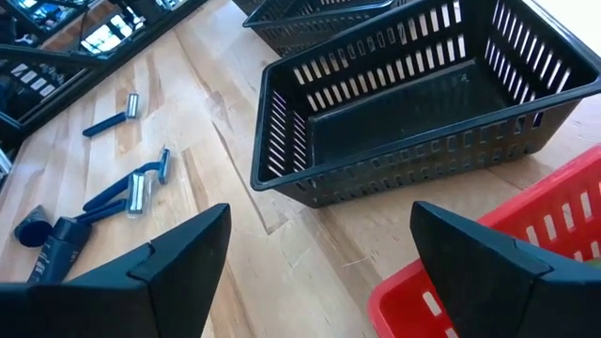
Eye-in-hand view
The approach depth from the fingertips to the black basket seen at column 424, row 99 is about 12 centimetres.
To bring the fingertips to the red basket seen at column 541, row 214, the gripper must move 7 centimetres right, 1 centimetre up and 1 centimetre back.
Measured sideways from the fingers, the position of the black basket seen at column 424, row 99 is 8 centimetres right.
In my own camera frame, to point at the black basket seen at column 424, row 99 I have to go up.
